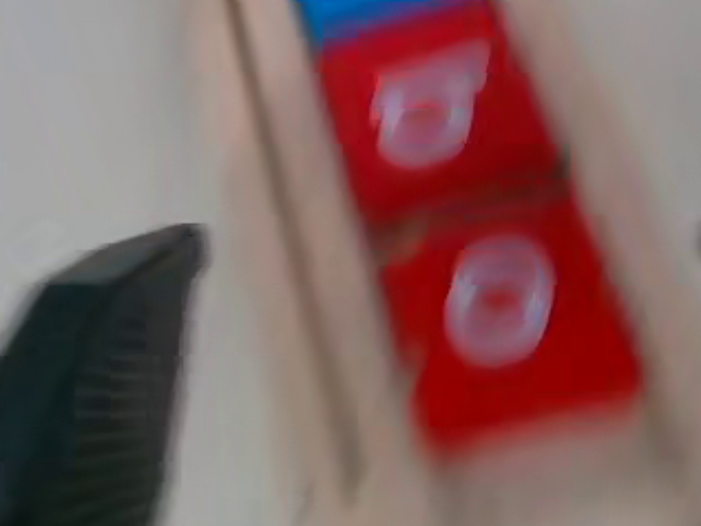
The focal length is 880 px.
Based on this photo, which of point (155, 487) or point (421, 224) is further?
point (421, 224)

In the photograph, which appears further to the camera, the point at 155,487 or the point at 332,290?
the point at 332,290

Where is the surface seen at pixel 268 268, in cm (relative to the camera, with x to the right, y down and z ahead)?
(-1.2, 0.1, 13.1)

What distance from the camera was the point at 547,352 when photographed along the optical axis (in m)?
0.117

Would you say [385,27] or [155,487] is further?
[385,27]

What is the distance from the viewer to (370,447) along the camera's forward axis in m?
0.118

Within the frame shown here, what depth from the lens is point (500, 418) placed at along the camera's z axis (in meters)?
0.115

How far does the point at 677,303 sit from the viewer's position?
0.119 m

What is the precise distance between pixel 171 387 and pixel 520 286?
2.02 inches

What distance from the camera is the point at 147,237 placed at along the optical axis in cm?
9.7

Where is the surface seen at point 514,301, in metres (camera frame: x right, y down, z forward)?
(0.022, 0.005, 0.119)

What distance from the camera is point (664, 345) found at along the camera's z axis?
11.7 centimetres

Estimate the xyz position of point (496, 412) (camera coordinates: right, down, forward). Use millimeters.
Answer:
(19, 19, 116)

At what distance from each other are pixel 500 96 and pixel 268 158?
0.038m

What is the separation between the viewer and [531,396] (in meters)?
0.115

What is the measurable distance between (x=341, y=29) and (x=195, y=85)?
3.2 cm

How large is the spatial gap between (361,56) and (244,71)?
2.1 centimetres

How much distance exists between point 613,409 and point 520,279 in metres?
0.021

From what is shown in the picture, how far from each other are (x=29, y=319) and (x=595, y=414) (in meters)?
0.073

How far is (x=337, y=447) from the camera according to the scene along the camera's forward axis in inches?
4.68

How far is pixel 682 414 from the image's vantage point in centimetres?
11.4
